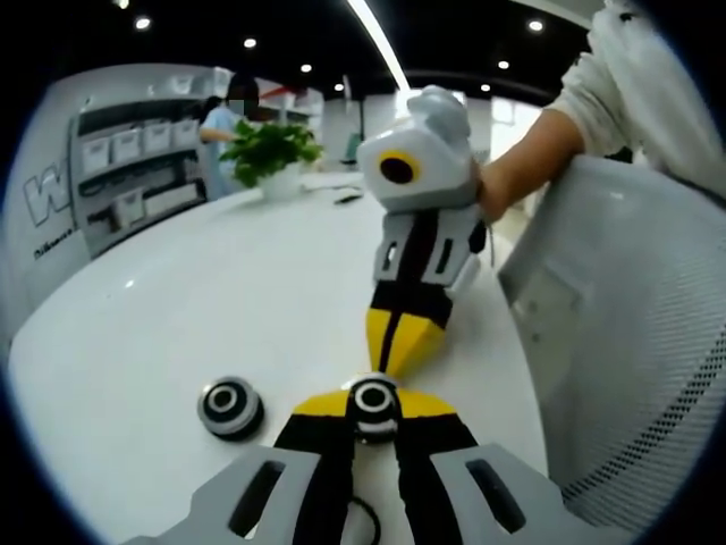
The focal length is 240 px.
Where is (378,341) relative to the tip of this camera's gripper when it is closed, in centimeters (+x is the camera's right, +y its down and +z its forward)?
(0.2, -1.8, 3.8)

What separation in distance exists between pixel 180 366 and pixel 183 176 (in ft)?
9.983

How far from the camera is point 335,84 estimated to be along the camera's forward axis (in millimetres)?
3995

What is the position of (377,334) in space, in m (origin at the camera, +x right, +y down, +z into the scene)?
(0.005, 0.036, 0.155)

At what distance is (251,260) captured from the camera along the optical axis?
0.332m

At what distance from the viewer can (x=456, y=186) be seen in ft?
0.434

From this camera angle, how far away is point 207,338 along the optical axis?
0.595ft

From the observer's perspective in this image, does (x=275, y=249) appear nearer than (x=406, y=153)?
No

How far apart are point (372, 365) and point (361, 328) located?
5.2cm

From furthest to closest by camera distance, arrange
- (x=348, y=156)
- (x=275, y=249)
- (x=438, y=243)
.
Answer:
(x=348, y=156) > (x=275, y=249) > (x=438, y=243)

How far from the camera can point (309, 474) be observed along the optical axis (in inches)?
1.78

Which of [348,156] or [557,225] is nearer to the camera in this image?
[557,225]

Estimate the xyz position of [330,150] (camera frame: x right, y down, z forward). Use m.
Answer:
(-0.866, -2.838, 4.779)

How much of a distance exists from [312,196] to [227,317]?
2.196 feet

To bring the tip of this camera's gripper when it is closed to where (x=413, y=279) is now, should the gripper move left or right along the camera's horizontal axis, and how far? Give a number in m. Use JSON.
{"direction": "right", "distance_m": 0.027}

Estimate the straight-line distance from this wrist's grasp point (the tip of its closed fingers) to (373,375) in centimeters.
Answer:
2.2

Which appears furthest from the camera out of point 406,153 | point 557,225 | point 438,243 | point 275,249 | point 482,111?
point 482,111

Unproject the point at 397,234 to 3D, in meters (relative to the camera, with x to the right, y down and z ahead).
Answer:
(0.022, -0.034, 0.185)

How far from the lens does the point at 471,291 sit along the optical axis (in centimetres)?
24.8

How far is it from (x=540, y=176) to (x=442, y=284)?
210 millimetres

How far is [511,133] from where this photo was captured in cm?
380.7

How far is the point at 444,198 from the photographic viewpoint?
149 millimetres

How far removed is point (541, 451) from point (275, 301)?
26.3 centimetres

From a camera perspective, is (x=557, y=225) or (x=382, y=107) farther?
(x=382, y=107)

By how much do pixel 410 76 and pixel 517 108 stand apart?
2.418 m

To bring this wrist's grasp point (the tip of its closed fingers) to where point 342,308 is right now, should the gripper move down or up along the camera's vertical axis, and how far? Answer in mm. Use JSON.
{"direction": "up", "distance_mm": 30}

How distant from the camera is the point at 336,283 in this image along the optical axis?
10.58 inches
